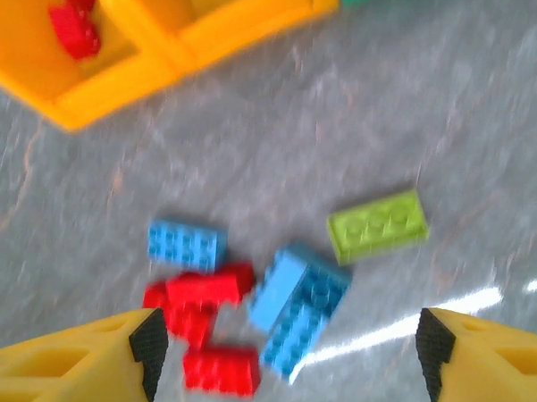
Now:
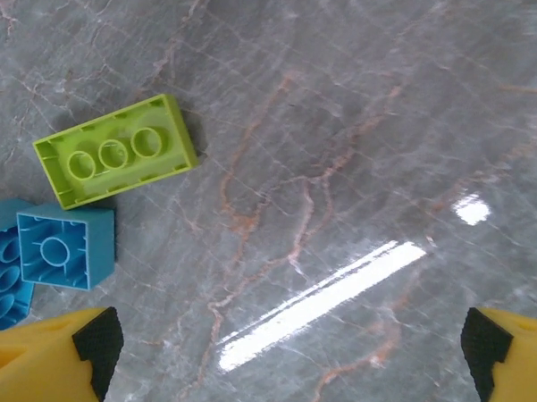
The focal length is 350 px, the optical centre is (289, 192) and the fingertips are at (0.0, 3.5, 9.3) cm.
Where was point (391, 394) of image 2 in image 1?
out of view
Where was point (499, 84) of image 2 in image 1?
out of view
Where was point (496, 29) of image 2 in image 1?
out of view
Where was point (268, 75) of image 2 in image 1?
[482, 189]
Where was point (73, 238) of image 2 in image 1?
[331, 286]
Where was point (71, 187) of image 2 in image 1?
[342, 244]
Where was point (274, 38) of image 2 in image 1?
[491, 169]
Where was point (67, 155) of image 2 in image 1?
[344, 225]
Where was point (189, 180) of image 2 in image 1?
[413, 248]
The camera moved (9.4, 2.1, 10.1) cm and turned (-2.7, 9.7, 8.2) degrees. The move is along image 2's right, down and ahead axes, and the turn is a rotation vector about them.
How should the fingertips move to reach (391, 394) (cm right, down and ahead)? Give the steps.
Same point in image 1: out of view, so can't triangulate
Depth ≈ 17.3 cm
Right of the camera = (x - centre x) × depth / focal length = (391 - 289) × 17.3 / 350 = 5.0 cm
Down from the camera = (y - centre y) × depth / focal length = (394 - 192) × 17.3 / 350 = 10.0 cm
From the fingertips = (right, down, depth) - fingertips = (5.0, 10.0, 17.3) - (0.0, 3.5, 9.3) = (5.0, 6.5, 8.0) cm
Between the fingers? no
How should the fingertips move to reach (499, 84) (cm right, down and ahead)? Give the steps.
Same point in image 1: out of view, so can't triangulate
Depth ≈ 13.7 cm
Right of the camera = (x - centre x) × depth / focal length = (499 - 289) × 13.7 / 350 = 8.2 cm
Down from the camera = (y - centre y) × depth / focal length = (84 - 192) × 13.7 / 350 = -4.2 cm
From the fingertips = (right, down, depth) - fingertips = (8.2, -4.2, 13.7) - (0.0, 3.5, 9.3) = (8.2, -7.7, 4.4) cm
Between the fingers? no
